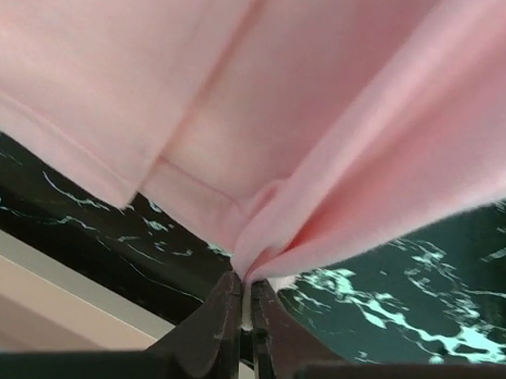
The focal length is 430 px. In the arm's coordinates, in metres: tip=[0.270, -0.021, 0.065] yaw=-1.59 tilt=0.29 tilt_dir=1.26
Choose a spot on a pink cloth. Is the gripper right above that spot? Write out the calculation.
Pink cloth: pixel (309, 110)
Going straight down, the gripper lands at: (249, 279)
Gap right in the picture ≈ 0.008 m
Gap up in the picture ≈ 0.043 m
Picture right, in the arm's axes = (cos(yaw), sin(yaw)) = (cos(-1.59), sin(-1.59)) = (-0.019, -1.000)
Picture up, in the arm's axes = (-sin(yaw), cos(yaw)) = (1.000, -0.019)
Move = gap right × picture right + gap up × picture up = 0.008 × (-0.019, -1.000) + 0.043 × (1.000, -0.019) = (0.043, -0.009) m
New position = tip + move = (0.270, -0.021) + (0.043, -0.009) = (0.313, -0.030) m
Distance to move = √(0.043² + (-0.009)²) = 0.044 m
Lined up (within 0.02 m)? 0.044 ≥ 0.02, so no
